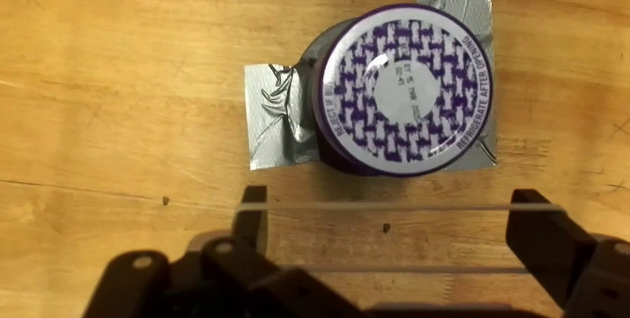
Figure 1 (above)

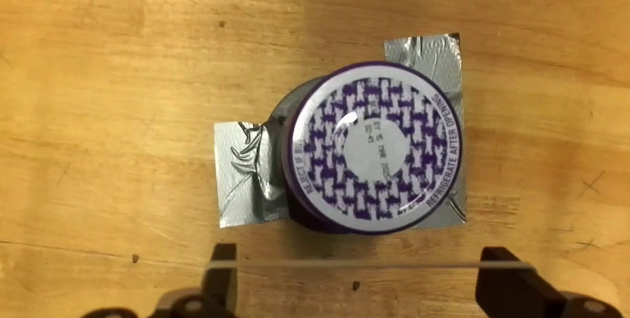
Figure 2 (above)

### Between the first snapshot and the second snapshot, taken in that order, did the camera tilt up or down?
up

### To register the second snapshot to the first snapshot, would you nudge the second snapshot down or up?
up

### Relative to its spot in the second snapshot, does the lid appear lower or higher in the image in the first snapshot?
higher

